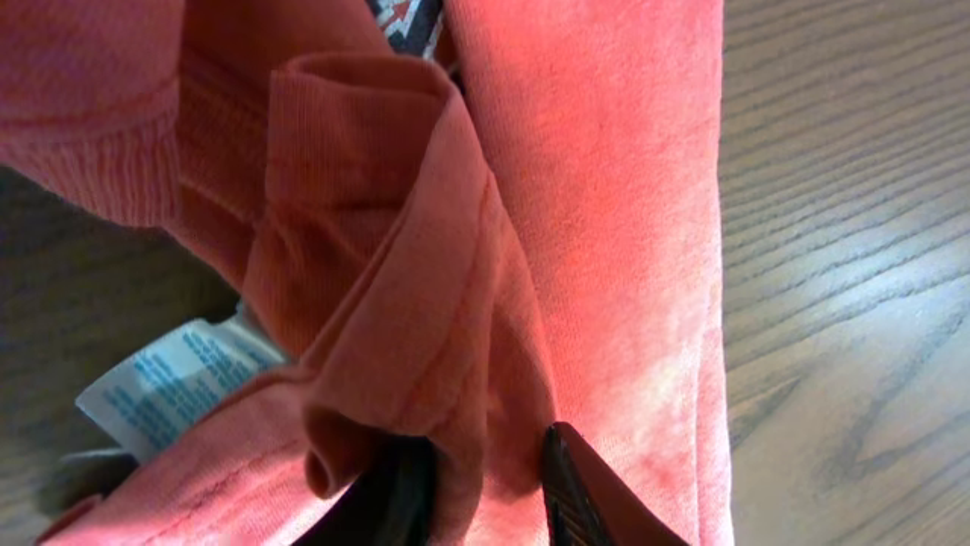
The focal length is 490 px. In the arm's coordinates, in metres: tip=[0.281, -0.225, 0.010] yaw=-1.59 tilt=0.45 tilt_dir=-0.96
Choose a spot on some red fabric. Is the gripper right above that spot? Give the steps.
Red fabric: pixel (409, 304)
Where the gripper would land: (484, 448)
Gap right in the image ≈ -0.016 m
Gap up in the image ≈ 0.032 m
Image right, in the arm's axes = (cos(yaw), sin(yaw)) = (cos(-1.59), sin(-1.59)) = (-0.019, -1.000)
Image up, in the arm's axes = (-sin(yaw), cos(yaw)) = (1.000, -0.019)
Move = gap right × image right + gap up × image up = -0.016 × (-0.019, -1.000) + 0.032 × (1.000, -0.019) = (0.032, 0.015) m
Target = tip + move = (0.281, -0.225) + (0.032, 0.015) = (0.313, -0.210) m
Distance to move = √(0.032² + 0.015²) = 0.035 m
Lined up (within 0.02 m)? 0.035 ≥ 0.02, so no
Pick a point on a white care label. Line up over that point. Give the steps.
White care label: pixel (167, 378)
Where the gripper would land: (484, 448)
Gap right in the image ≈ -0.055 m
Gap up in the image ≈ 0.015 m
Image right, in the arm's axes = (cos(yaw), sin(yaw)) = (cos(-1.59), sin(-1.59)) = (-0.019, -1.000)
Image up, in the arm's axes = (-sin(yaw), cos(yaw)) = (1.000, -0.019)
Move = gap right × image right + gap up × image up = -0.055 × (-0.019, -1.000) + 0.015 × (1.000, -0.019) = (0.016, 0.055) m
Target = tip + move = (0.281, -0.225) + (0.016, 0.055) = (0.297, -0.170) m
Distance to move = √(0.016² + 0.055²) = 0.057 m
Already lined up (within 0.02 m)? 0.057 ≥ 0.02, so no
